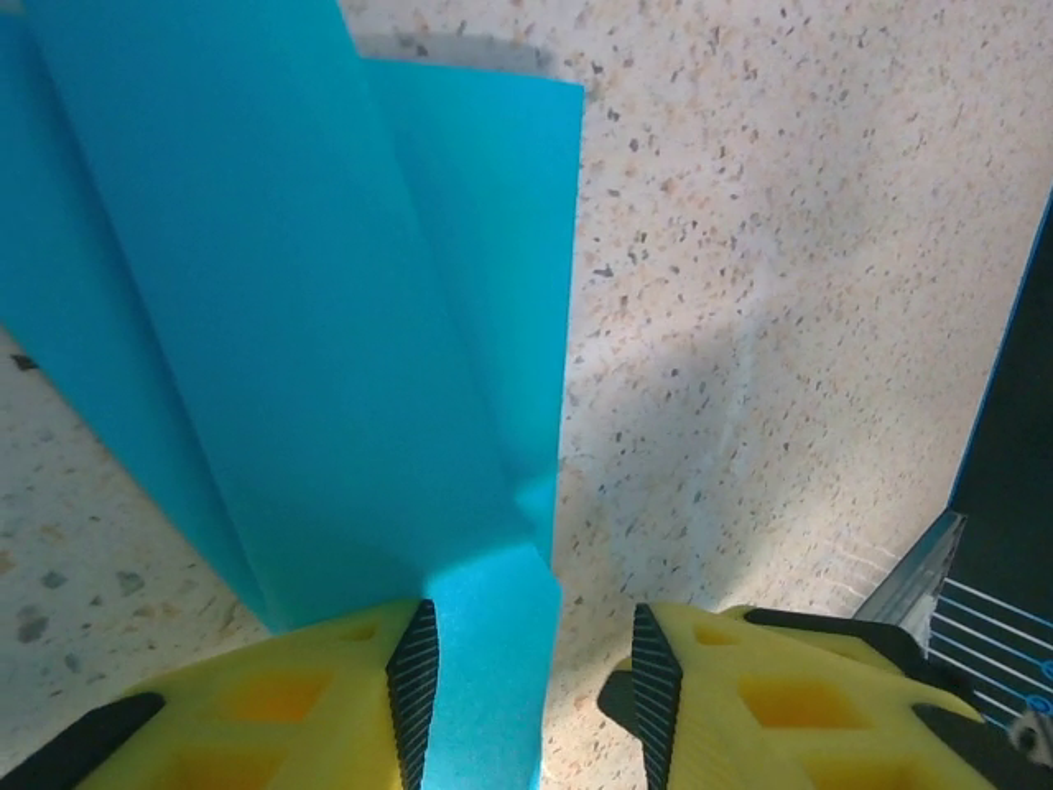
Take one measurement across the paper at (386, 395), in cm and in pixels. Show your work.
Actual span ~ 7.3 cm
Endpoints: (64, 395), (563, 395)
Span in the image = 563 - 64 = 499 px
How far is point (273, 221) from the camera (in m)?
0.07
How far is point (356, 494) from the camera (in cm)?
8.5
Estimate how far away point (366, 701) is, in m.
0.06
